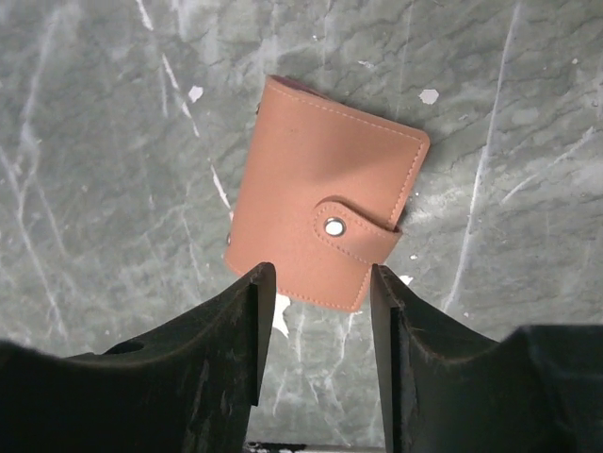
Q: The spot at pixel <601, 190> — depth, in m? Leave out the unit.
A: 0.161
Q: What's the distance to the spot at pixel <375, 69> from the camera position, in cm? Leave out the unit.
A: 17.2
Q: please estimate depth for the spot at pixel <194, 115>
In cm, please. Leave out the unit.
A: 21.2
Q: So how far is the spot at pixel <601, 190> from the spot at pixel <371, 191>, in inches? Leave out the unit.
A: 3.8
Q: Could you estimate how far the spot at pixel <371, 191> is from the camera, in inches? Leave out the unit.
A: 7.1
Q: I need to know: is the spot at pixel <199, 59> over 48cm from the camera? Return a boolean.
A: False
